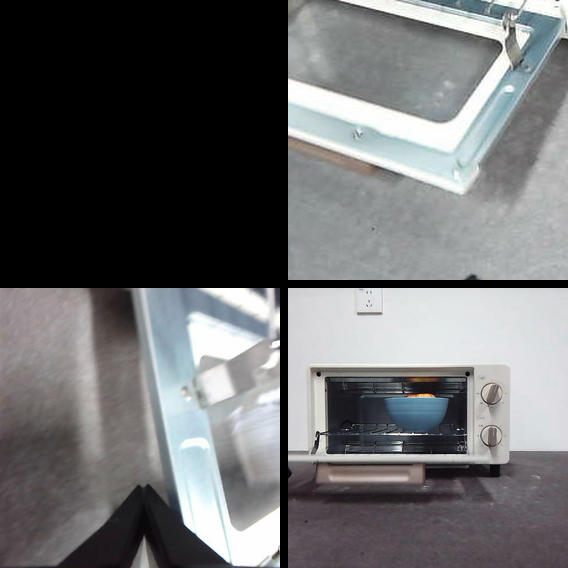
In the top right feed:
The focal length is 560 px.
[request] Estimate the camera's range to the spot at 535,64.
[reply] 0.383 meters
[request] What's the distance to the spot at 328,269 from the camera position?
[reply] 0.387 meters
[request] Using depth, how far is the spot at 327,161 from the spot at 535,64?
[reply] 0.172 meters
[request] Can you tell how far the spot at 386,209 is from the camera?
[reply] 0.401 meters
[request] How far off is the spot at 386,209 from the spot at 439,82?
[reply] 0.116 meters
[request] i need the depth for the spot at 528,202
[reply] 0.374 meters
